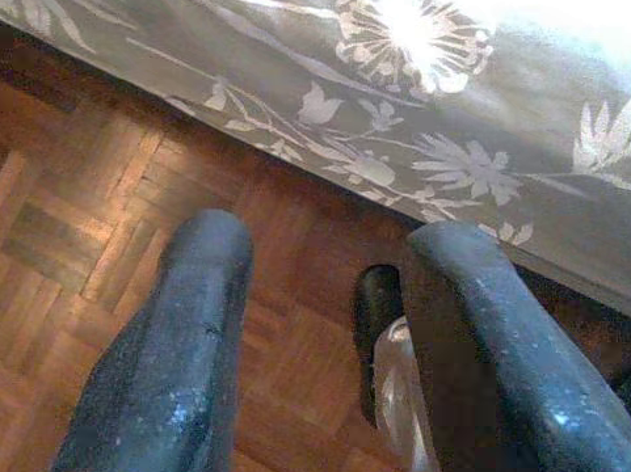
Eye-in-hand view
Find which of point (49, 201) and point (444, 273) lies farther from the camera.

point (49, 201)

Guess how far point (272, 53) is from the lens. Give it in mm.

308

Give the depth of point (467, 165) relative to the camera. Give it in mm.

337

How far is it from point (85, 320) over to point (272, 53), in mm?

528

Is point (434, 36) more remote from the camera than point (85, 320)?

no

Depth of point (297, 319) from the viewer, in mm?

691

